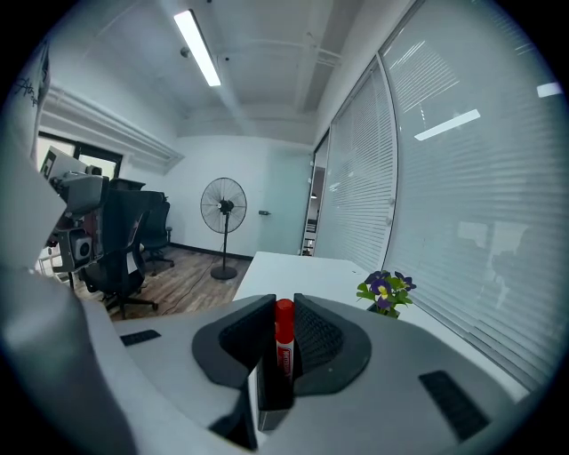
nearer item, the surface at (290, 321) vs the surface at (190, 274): the surface at (290, 321)
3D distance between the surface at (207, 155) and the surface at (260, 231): 1.90 meters
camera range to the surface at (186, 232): 2.47 meters
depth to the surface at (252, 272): 0.52 meters
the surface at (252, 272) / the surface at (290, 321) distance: 0.46 meters
